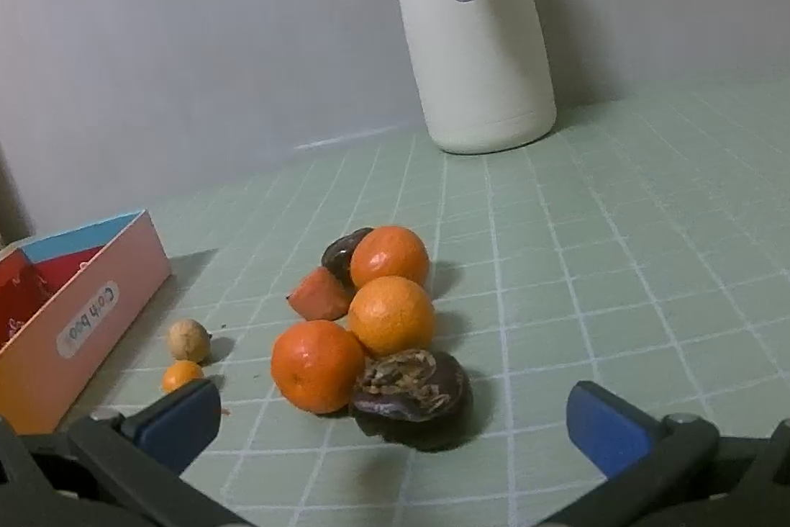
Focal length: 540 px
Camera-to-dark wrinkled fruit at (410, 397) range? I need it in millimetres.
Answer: 187 millimeters.
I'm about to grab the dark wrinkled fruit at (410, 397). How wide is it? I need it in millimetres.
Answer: 44 millimeters.
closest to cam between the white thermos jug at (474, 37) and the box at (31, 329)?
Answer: The box.
